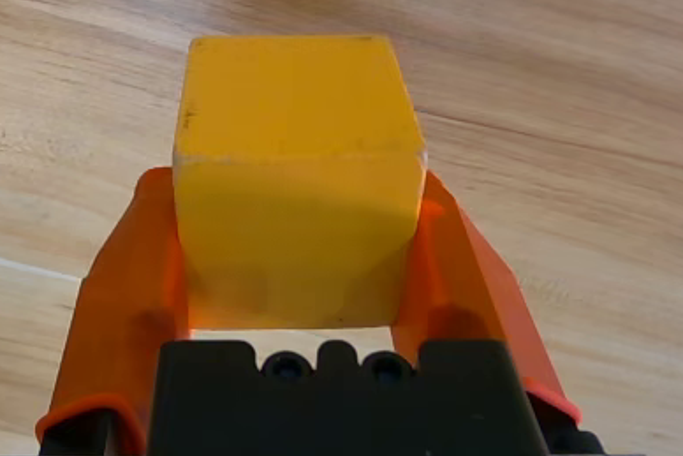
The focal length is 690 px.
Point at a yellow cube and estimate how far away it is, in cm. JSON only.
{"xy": [300, 154], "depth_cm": 10.8}
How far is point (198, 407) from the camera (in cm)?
7.4
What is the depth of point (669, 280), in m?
0.235
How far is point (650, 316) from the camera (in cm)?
24.3
